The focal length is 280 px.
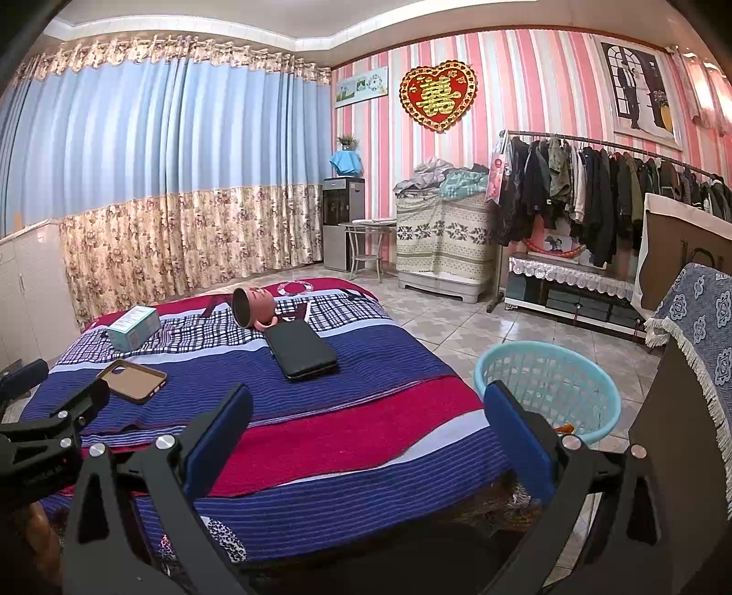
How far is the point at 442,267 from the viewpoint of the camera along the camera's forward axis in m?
2.148

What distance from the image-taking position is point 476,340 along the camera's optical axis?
1.531 m

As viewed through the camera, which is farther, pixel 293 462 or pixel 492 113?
pixel 492 113

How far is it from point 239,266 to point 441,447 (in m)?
2.791

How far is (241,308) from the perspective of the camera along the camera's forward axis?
514 mm

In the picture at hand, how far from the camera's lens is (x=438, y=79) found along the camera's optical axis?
2.064 m

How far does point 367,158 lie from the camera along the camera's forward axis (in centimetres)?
285.8

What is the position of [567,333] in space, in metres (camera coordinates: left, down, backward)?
(-1.355, 0.224, -1.545)

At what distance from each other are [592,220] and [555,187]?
0.327 metres

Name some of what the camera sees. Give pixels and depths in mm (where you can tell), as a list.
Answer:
- blue fringed cloth (700,330)
- light blue basket (549,387): 436 mm
- cloth-covered cabinet (442,243): 2095 mm
- clothes rack (595,197): 1257 mm

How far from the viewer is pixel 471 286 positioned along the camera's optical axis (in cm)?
206.6

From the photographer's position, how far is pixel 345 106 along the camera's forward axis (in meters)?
2.816

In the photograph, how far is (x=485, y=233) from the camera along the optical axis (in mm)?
1923

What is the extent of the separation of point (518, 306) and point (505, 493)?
6.676 ft

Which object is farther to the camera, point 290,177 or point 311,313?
point 290,177

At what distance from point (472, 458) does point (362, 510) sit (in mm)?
123

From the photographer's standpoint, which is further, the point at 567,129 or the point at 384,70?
the point at 384,70

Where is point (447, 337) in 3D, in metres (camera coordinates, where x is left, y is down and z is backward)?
(-0.467, 0.213, -1.584)
